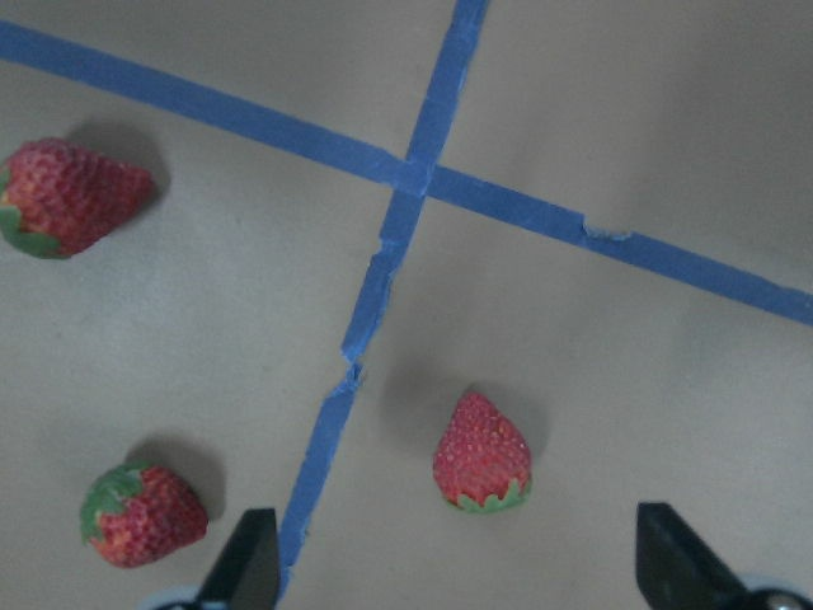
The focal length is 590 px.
How far are the tips of the gripper jaws from the strawberry located at x=142, y=514, in inches?
=> approximately 3.7 inches
